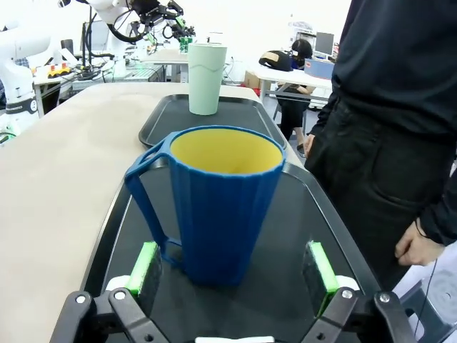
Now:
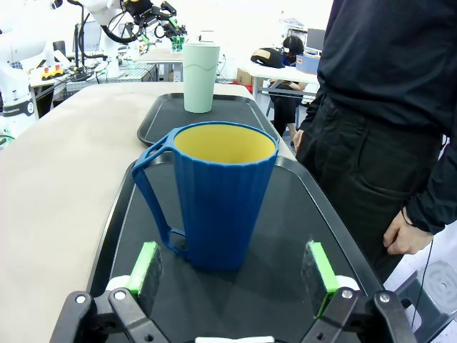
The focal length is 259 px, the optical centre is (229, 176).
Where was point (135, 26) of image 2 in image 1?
[141, 25]
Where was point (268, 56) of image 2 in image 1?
[276, 59]
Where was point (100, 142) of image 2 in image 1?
[100, 143]
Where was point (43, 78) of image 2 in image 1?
[49, 76]
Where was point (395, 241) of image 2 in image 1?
[407, 252]
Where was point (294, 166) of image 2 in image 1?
[301, 174]
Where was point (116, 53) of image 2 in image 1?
[123, 53]
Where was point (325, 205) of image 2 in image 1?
[337, 217]
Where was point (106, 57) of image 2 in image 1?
[113, 56]
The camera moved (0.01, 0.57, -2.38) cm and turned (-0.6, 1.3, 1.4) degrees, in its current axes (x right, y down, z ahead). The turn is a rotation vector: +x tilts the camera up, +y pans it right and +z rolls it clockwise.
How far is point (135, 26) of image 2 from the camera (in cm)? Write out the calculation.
Match in image 1: (141, 25)
Lens distortion: too large to triangulate
Depth ≈ 71.7 cm
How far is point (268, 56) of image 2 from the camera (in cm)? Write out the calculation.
Match in image 1: (276, 59)
Lens distortion: too large to triangulate
Depth ≈ 142.8 cm
